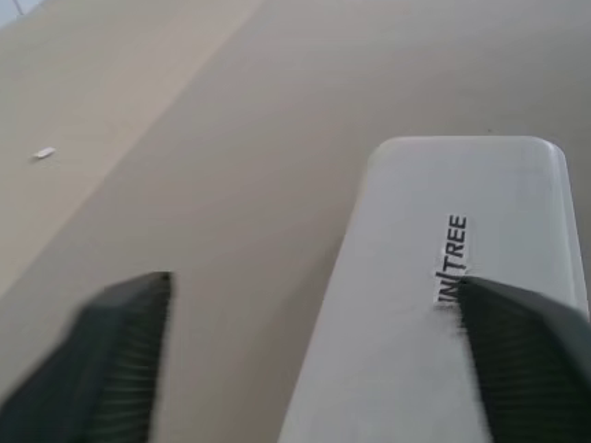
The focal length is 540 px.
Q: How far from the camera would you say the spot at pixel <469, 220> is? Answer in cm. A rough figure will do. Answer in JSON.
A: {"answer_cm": 19}
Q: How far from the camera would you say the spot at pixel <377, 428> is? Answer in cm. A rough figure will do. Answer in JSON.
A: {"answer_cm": 13}
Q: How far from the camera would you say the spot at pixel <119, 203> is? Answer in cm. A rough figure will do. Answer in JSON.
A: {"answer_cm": 33}
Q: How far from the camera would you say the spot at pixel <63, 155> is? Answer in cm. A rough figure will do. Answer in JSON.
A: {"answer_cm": 40}
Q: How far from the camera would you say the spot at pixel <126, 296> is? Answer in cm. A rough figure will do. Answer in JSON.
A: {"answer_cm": 8}
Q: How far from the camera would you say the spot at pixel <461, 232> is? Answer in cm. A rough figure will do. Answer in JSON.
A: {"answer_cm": 18}
